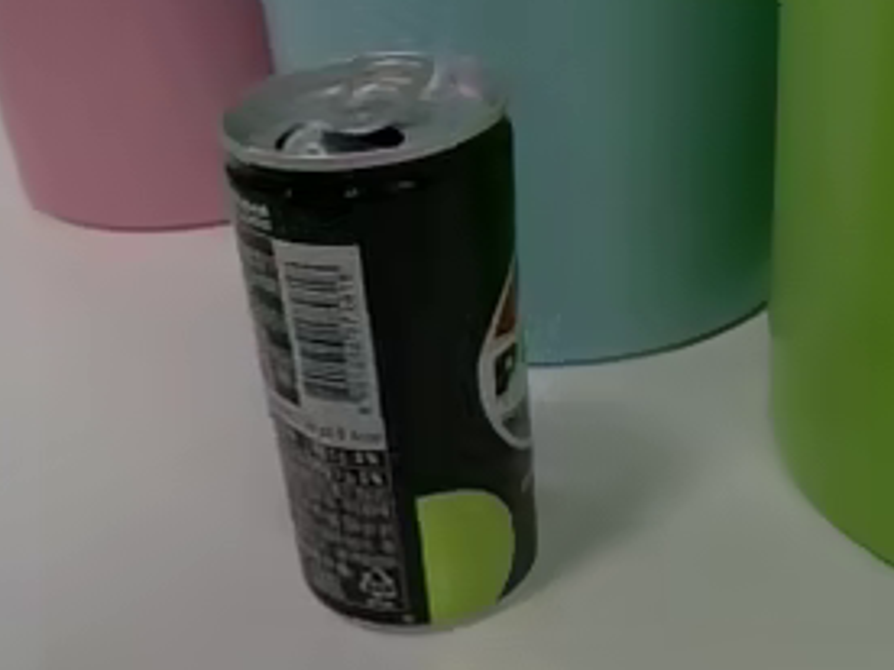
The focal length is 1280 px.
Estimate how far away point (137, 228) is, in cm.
44.3
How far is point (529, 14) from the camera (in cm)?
28.6
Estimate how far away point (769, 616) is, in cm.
25.1
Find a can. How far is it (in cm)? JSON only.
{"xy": [383, 341], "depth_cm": 21.9}
